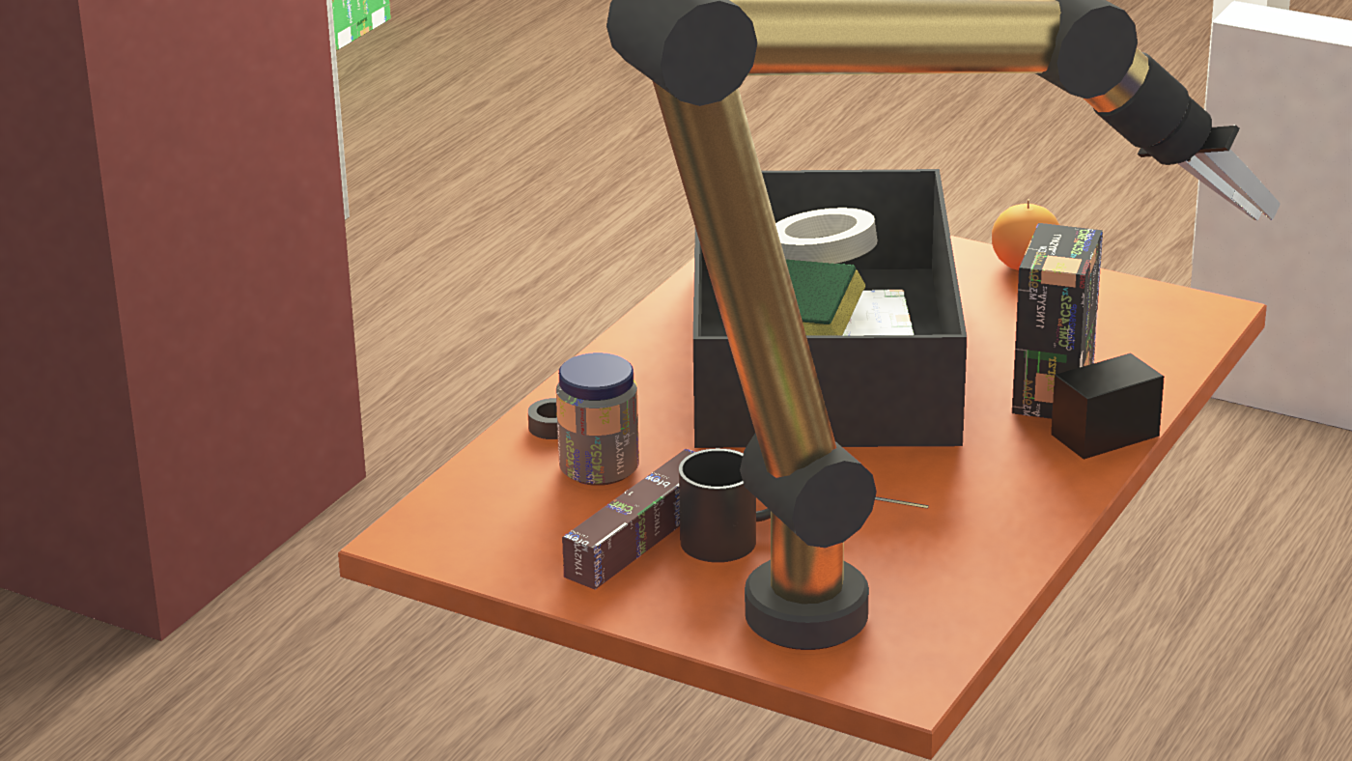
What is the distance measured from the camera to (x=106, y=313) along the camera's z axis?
3.700m

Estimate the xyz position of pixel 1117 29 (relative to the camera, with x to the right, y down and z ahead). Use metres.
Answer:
(0.370, -0.294, 2.288)

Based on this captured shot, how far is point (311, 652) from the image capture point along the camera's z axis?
392.4 centimetres

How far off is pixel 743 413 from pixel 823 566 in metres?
0.330

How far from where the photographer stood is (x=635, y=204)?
5.217 m

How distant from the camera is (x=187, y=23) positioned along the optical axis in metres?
3.678

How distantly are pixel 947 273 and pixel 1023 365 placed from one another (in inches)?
5.54

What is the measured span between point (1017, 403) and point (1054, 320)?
0.334 feet

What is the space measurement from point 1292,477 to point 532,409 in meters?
1.970

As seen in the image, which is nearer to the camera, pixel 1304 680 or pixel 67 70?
pixel 67 70

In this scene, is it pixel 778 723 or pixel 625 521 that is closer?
pixel 625 521

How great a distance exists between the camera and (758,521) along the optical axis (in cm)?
250.0

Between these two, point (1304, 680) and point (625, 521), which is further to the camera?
point (1304, 680)

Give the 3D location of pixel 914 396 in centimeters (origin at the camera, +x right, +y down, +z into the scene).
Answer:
(22.8, 1.5, 261.8)

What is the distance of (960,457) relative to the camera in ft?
8.617

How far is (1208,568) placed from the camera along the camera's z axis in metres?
4.079

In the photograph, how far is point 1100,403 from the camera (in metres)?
2.596
